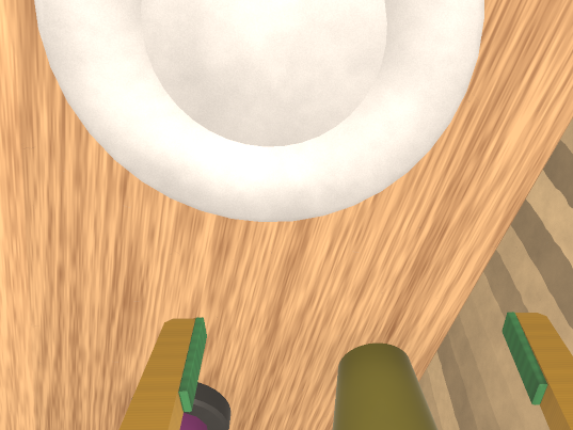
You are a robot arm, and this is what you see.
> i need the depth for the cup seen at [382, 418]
approximately 35 centimetres
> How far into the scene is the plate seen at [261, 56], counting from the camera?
approximately 29 centimetres
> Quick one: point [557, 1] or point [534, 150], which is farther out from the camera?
point [534, 150]
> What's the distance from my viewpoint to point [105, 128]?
approximately 31 centimetres
